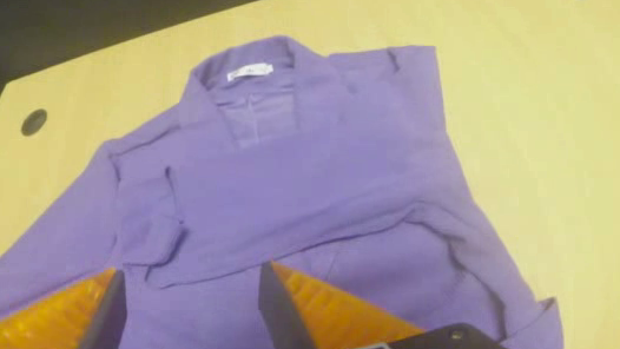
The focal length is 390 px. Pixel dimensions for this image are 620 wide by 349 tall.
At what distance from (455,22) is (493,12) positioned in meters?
0.066

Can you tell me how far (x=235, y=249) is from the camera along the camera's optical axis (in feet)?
1.021

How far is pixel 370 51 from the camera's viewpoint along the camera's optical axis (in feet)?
1.348

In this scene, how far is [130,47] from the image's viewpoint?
0.526 metres

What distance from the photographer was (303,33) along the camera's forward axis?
46.6cm

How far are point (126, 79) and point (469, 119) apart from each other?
1.485 ft

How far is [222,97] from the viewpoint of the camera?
415mm

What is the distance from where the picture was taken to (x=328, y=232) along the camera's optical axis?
11.90 inches

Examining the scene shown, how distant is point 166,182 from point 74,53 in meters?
0.415

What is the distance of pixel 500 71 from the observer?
1.231ft

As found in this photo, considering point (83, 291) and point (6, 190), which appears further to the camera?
point (6, 190)

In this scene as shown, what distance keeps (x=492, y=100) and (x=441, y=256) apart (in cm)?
18.7

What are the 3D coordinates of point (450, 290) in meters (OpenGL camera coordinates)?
(0.113, -0.101, -0.264)

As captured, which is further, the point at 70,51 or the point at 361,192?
the point at 70,51

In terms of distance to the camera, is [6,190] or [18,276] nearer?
[18,276]

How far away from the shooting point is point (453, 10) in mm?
440

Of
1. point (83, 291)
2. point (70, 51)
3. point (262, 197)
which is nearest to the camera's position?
point (83, 291)

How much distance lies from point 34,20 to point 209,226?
515mm

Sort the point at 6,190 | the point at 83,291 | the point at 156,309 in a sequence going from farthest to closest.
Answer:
the point at 6,190
the point at 156,309
the point at 83,291

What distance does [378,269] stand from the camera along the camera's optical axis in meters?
0.284

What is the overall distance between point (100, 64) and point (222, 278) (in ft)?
1.481

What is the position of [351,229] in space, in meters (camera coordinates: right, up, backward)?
(0.035, -0.050, -0.301)

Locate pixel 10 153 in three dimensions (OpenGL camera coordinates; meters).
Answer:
(-0.431, 0.015, -0.427)
